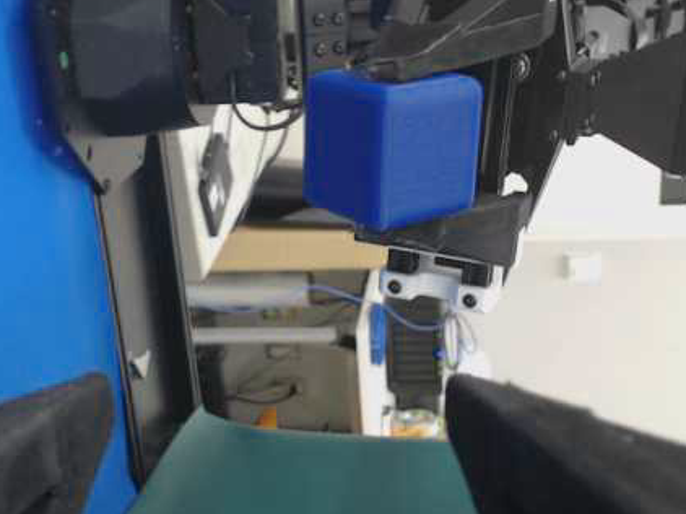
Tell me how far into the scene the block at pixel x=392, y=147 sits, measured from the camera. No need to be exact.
30cm
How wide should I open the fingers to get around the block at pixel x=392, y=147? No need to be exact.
5cm
